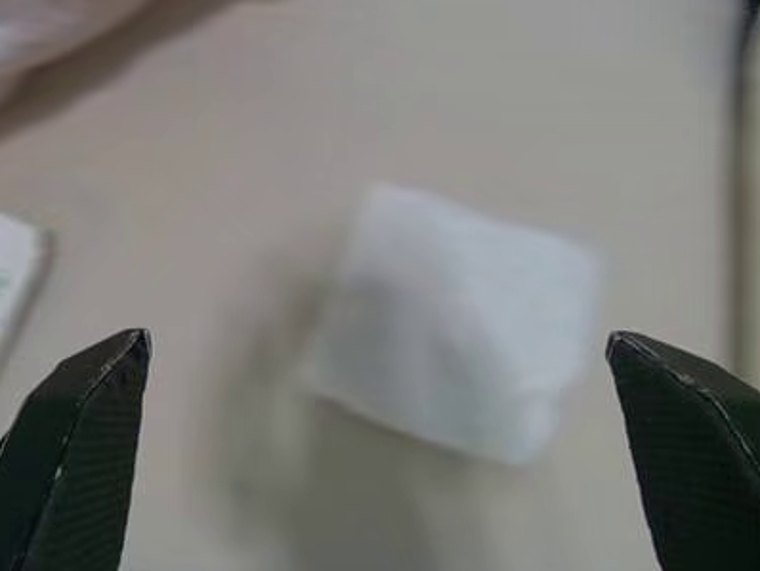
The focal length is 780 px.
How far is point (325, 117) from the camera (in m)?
0.348
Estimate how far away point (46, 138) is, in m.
0.353
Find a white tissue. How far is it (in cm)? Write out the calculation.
Pixel: (457, 327)
Edge pixels: (337, 280), (581, 374)
Size in the image = √((581 - 337)² + (374 - 280)²) = 261 px
Real size ≈ 10.1 cm
Distance from the camera = focal length × real size / size in the image = 780 × 10.1 / 261 = 30.2 cm
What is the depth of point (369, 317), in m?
0.309
